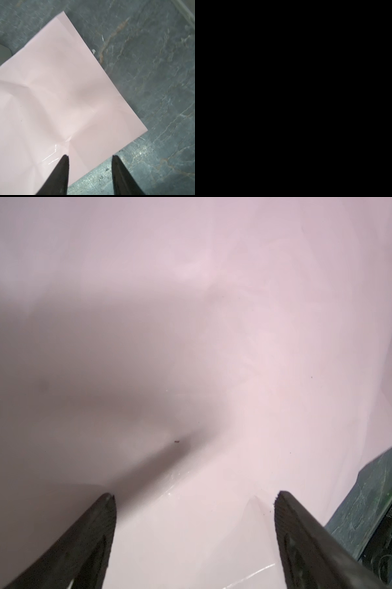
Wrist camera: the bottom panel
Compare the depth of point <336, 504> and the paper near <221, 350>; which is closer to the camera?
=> The paper near <221, 350>
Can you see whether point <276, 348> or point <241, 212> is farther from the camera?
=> Point <276, 348>
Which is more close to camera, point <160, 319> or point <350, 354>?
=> Point <160, 319>
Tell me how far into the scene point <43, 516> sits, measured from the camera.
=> 8 centimetres
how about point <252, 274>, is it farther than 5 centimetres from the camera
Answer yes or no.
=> Yes
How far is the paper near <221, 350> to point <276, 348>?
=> 4 centimetres
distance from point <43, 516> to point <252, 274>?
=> 13 centimetres
